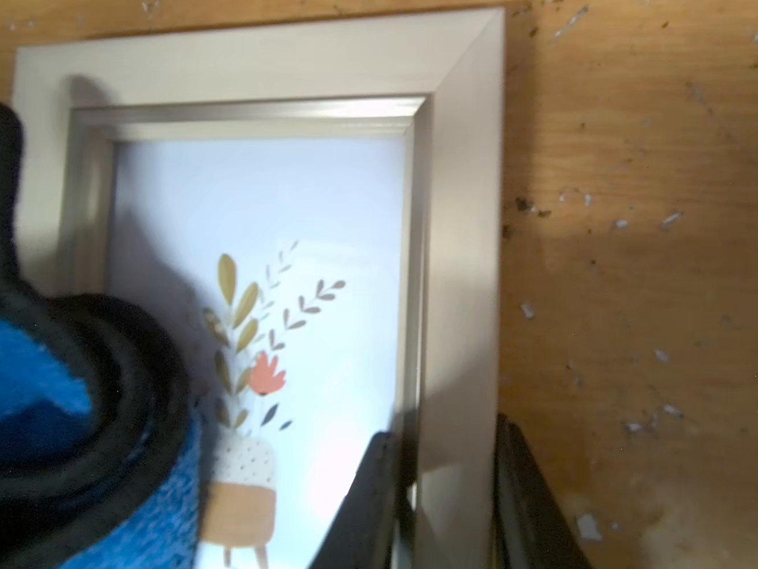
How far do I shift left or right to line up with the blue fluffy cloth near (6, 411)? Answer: 3.6 inches left, roughly.
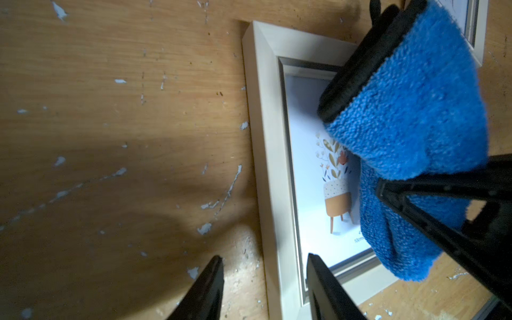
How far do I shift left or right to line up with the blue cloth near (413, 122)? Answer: 2.9 inches right, roughly.
